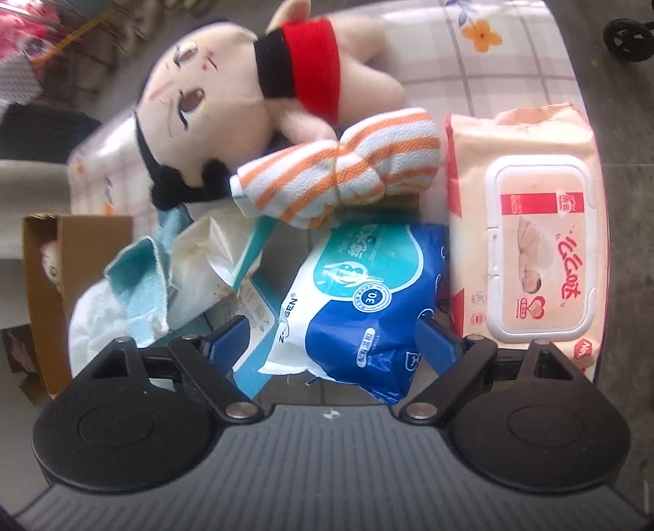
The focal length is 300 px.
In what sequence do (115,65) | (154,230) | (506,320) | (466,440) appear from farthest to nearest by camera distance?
1. (115,65)
2. (154,230)
3. (506,320)
4. (466,440)

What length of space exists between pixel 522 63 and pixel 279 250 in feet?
0.921

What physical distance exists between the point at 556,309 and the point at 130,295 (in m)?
0.330

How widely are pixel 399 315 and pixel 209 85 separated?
0.617 ft

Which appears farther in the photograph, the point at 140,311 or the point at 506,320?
the point at 140,311

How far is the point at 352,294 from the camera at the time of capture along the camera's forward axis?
0.171 meters

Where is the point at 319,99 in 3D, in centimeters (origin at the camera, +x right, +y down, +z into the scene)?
(-0.9, -10.2, 18.2)

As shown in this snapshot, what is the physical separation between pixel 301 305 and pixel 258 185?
7.5 cm

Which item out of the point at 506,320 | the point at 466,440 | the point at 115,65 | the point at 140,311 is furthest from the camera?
the point at 115,65

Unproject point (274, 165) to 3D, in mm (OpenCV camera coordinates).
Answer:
(-34, -52, 171)

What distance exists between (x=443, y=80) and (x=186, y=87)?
19.9cm

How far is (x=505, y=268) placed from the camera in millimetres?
171

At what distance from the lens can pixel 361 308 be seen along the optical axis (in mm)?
164

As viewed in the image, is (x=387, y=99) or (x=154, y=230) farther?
(x=154, y=230)

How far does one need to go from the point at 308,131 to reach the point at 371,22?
0.121m

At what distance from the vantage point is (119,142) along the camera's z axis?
0.345m

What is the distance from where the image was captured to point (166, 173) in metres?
0.191

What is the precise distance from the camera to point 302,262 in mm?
265

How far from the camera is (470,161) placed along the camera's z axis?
6.86 inches

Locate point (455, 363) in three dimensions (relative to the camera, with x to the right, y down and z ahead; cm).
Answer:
(3.5, 3.1, 7.6)

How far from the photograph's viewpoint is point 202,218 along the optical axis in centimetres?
19.9

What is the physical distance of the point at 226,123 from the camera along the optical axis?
0.576ft

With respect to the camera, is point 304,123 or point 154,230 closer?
point 304,123
